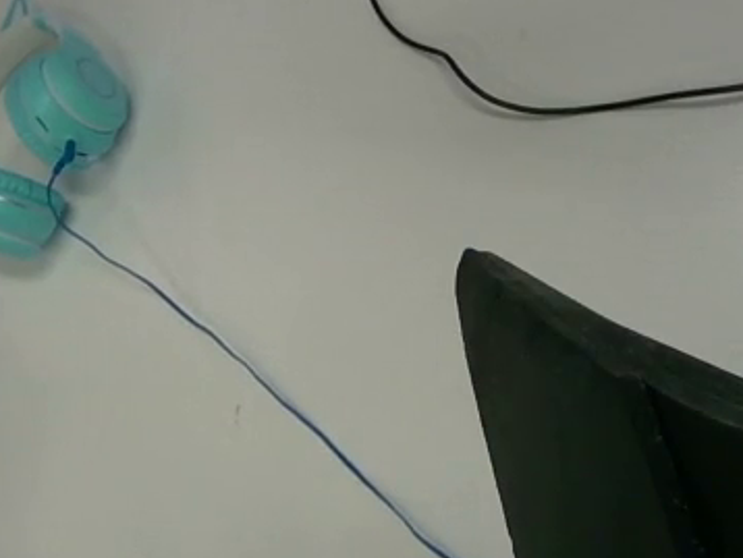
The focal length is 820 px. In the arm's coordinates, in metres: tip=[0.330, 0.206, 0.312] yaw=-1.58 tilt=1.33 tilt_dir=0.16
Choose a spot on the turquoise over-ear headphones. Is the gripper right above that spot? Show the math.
Turquoise over-ear headphones: at (61, 88)
Spot straight below the gripper: (601, 410)
Error right in the image ≈ -0.279 m
Error up in the image ≈ 0.213 m
Image right, in the arm's axes = (cos(yaw), sin(yaw)) = (cos(-1.58), sin(-1.58)) = (-0.009, -1.000)
Image up, in the arm's axes = (-sin(yaw), cos(yaw)) = (1.000, -0.009)
Move = error right × image right + error up × image up = -0.279 × (-0.009, -1.000) + 0.213 × (1.000, -0.009) = (0.216, 0.277) m
Target = tip + move = (0.330, 0.206) + (0.216, 0.277) = (0.546, 0.483) m
Length of the move = √(0.216² + 0.277²) = 0.351 m
Lined up (within 0.02 m)? 0.351 ≥ 0.02, so no
